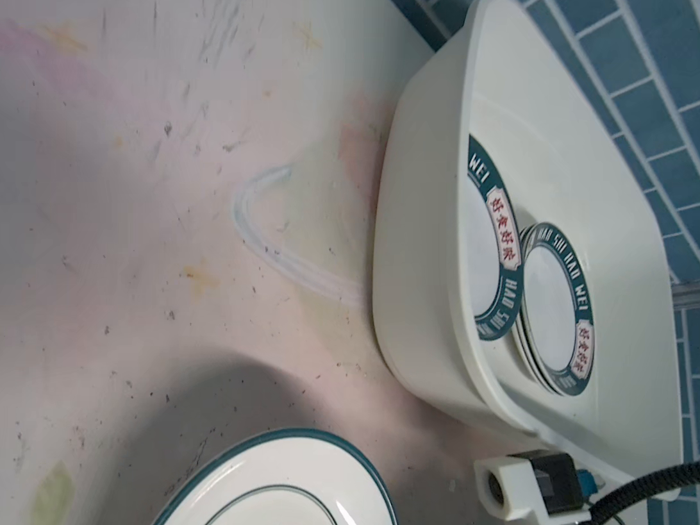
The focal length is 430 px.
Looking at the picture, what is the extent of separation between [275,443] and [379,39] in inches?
14.04

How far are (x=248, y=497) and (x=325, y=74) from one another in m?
0.298

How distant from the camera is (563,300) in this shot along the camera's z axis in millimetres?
564

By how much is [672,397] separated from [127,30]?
0.647 metres

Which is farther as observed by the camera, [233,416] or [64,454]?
[233,416]

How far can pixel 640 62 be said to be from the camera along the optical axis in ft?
1.803

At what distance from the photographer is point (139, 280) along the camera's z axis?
0.697 feet

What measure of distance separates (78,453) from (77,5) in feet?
0.719

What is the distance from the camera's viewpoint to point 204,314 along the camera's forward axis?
23.7 cm

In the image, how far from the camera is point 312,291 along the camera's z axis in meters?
0.305

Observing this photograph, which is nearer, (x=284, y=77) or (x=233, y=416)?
(x=233, y=416)

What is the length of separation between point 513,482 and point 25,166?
0.308 metres

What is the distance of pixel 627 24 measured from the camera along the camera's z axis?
0.517 meters

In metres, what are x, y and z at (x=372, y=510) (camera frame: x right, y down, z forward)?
(0.013, 0.143, 0.258)

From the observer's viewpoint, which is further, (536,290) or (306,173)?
(536,290)

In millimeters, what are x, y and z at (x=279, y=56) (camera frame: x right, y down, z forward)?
(-56, -138, 333)

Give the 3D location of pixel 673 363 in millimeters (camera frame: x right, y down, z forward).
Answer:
(361, 116, 591)

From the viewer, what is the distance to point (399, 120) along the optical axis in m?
0.382

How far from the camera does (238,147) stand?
0.935 feet

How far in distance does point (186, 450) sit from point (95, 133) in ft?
0.544

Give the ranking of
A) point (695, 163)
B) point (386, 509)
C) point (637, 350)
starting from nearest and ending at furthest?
point (386, 509)
point (637, 350)
point (695, 163)

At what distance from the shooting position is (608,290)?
65.4cm

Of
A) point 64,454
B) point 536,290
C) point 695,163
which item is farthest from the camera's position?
point 695,163
